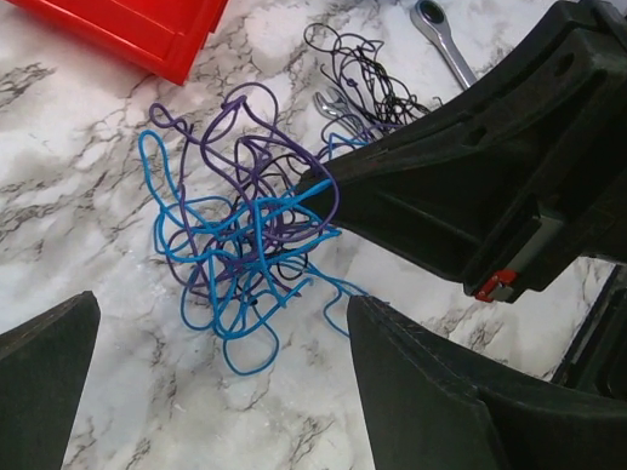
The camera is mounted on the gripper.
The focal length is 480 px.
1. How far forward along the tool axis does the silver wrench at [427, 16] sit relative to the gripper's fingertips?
About 34.8 cm.
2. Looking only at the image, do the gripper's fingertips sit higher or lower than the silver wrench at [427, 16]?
Lower.
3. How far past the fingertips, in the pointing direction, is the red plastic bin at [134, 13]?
About 19.2 cm.
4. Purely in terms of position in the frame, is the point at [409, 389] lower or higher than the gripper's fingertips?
Lower.
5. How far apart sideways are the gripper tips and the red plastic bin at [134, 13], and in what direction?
Left by 5.7 cm.
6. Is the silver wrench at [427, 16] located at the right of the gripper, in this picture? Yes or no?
Yes.
